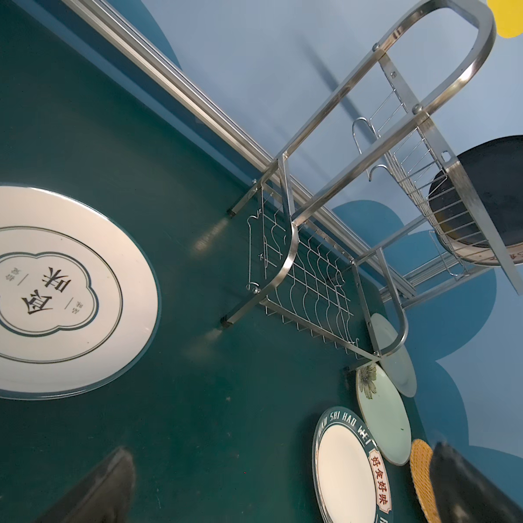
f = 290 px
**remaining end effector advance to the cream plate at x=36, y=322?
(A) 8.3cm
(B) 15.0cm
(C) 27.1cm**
B

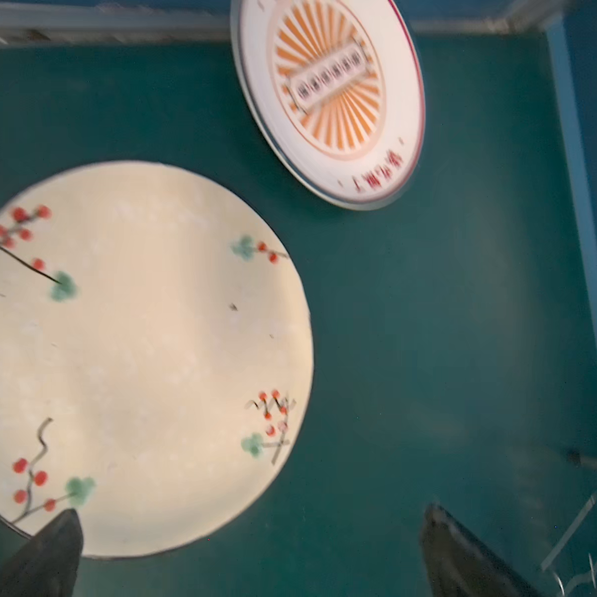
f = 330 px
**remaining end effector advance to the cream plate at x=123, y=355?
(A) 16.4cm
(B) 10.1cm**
B

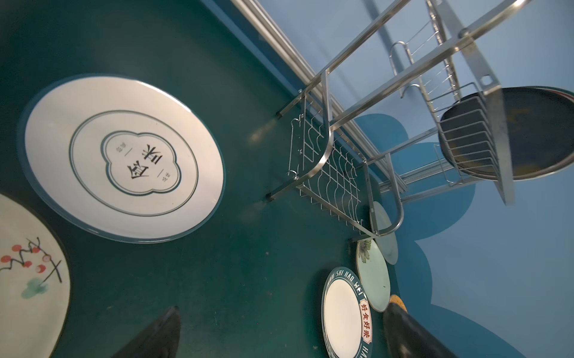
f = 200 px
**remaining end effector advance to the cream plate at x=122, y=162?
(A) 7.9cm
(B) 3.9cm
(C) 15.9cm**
C

